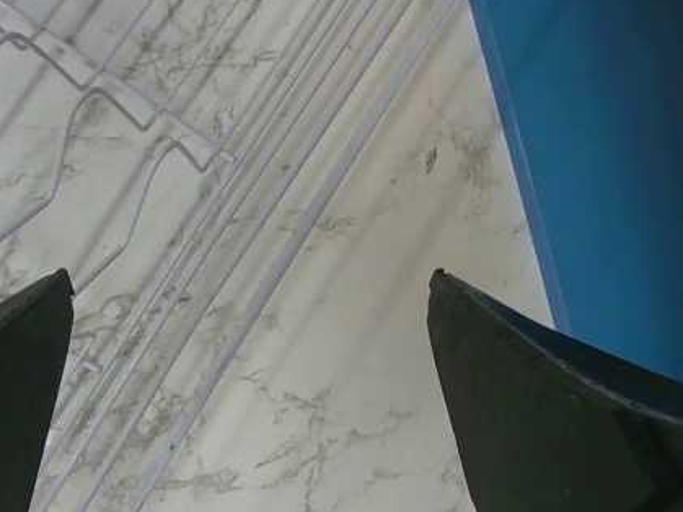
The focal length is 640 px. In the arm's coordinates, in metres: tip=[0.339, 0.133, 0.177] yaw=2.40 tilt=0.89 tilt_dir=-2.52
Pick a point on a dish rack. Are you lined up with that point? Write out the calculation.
Dish rack: at (48, 39)
Where the gripper would land, going straight down: (167, 246)
Error right in the image ≈ -0.054 m
Error up in the image ≈ 0.096 m
Image right, in the arm's axes = (cos(yaw), sin(yaw)) = (cos(2.40), sin(2.40)) = (-0.737, 0.675)
Image up, in the arm's axes = (-sin(yaw), cos(yaw)) = (-0.675, -0.737)
Move = error right × image right + error up × image up = -0.054 × (-0.737, 0.675) + 0.096 × (-0.675, -0.737) = (-0.025, -0.107) m
Goal = tip + move = (0.339, 0.133) + (-0.025, -0.107) = (0.314, 0.026) m
Length of the move = √((-0.025)² + (-0.107)²) = 0.110 m
Lined up (within 0.02 m)? 0.110 ≥ 0.02, so no
